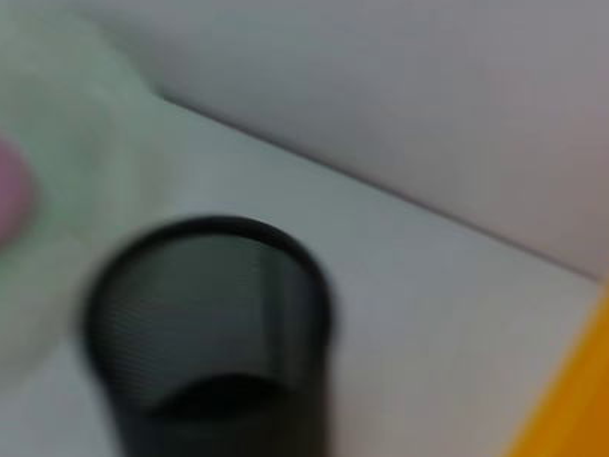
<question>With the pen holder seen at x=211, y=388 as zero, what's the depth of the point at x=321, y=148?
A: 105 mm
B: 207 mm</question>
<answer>A: 105 mm</answer>
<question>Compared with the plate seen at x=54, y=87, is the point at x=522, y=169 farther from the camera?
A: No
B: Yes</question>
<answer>A: No</answer>
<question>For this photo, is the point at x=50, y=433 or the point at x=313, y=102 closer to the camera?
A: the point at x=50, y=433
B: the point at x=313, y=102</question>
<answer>A: the point at x=50, y=433</answer>
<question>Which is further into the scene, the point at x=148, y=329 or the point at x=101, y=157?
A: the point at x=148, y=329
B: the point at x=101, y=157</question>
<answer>B: the point at x=101, y=157</answer>
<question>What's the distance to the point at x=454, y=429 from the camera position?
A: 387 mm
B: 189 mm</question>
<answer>A: 387 mm</answer>
